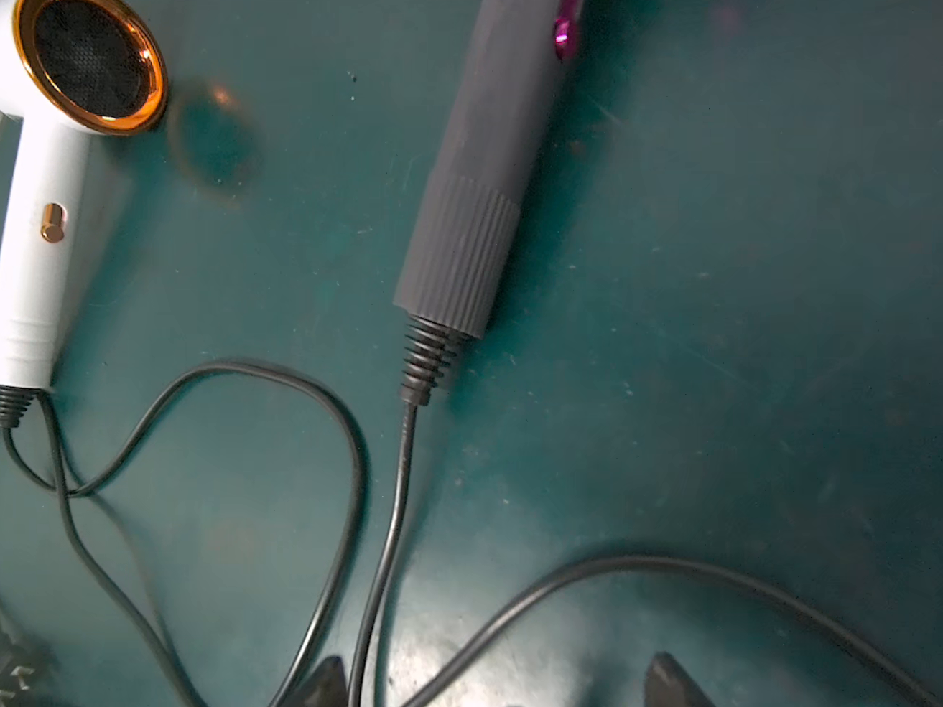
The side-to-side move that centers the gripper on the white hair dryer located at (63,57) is 10.2 in to the left.
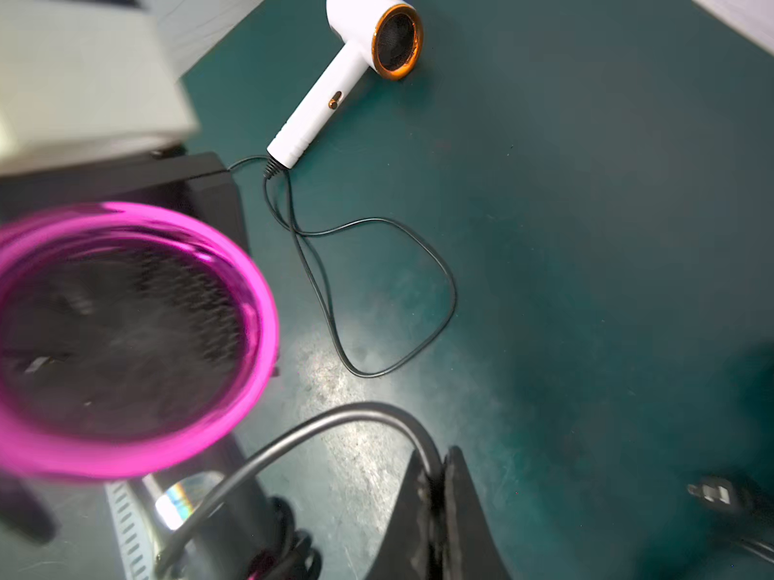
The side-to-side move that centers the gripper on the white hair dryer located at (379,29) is 2.5 in to the left.
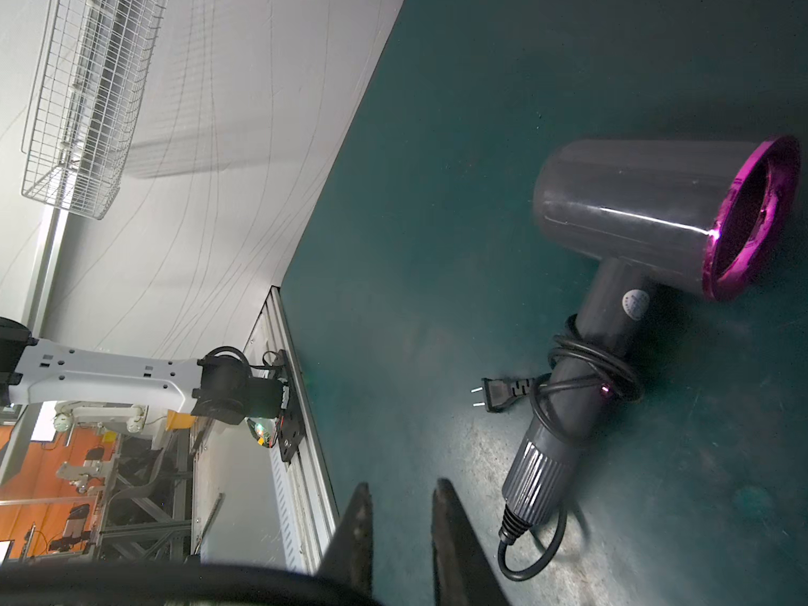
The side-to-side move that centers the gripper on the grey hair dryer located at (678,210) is 5.5 in to the right.
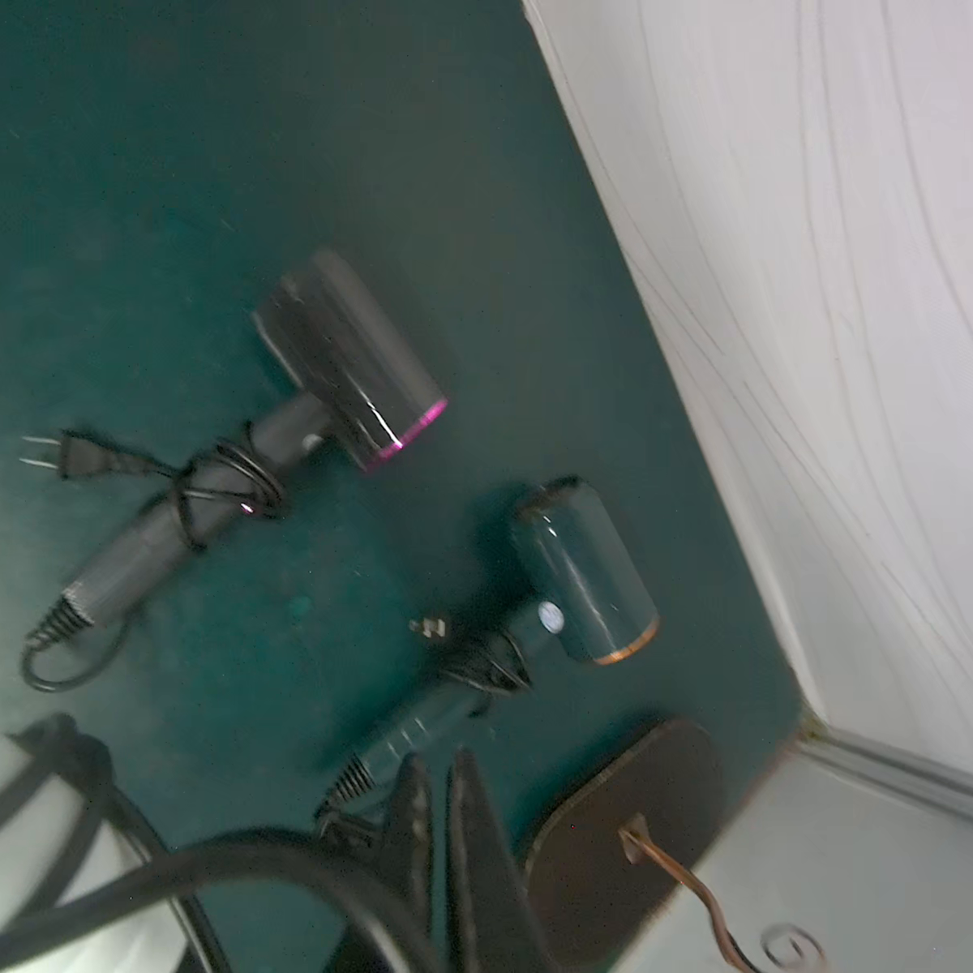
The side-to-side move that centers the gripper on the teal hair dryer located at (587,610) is 4.3 in to the right.
